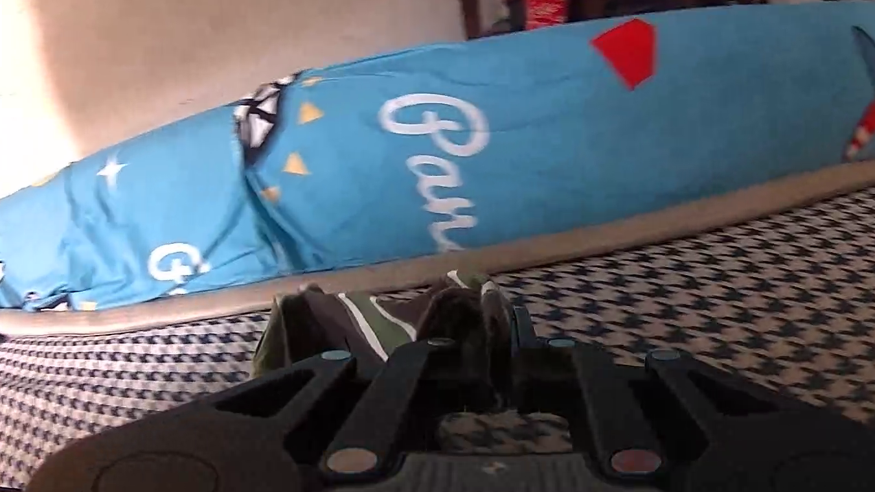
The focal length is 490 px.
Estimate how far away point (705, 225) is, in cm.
37.5
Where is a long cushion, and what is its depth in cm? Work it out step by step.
Pixel: (554, 144)
Edges: (468, 42), (503, 243)
Size in pixels = √((503 − 468)² + (243 − 42)²) = 204 px
True size ≈ 17.0 cm
Depth = focal length × true size / size in pixels = 490 × 17.0 / 204 = 40.8 cm
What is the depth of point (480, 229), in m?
0.402
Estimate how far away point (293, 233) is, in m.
0.397
